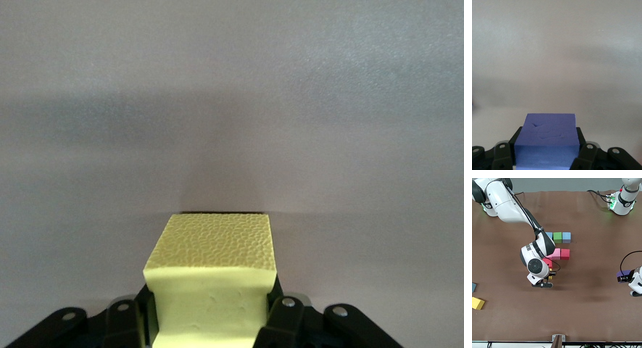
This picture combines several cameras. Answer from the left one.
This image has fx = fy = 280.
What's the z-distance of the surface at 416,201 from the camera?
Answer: about 174 millimeters
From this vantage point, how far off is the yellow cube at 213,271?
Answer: about 125 millimeters
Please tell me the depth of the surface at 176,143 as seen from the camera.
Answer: about 172 millimeters
